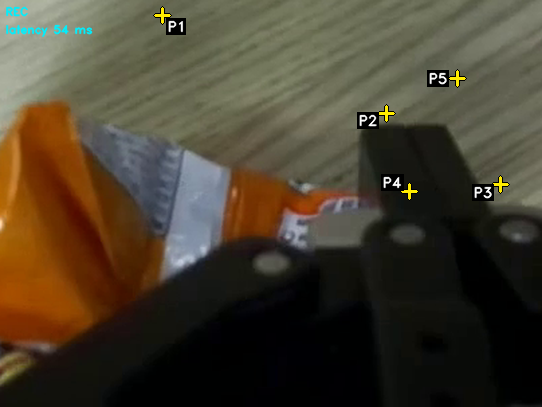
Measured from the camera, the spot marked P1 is 7.4 inches away.
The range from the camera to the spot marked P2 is 7.8 inches.
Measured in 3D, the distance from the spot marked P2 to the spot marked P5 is 0.6 inches.
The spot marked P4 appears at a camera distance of 5.6 inches.
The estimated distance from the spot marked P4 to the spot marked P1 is 2.8 inches.
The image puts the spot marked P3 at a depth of 8.0 inches.
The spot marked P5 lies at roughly 7.7 inches from the camera.
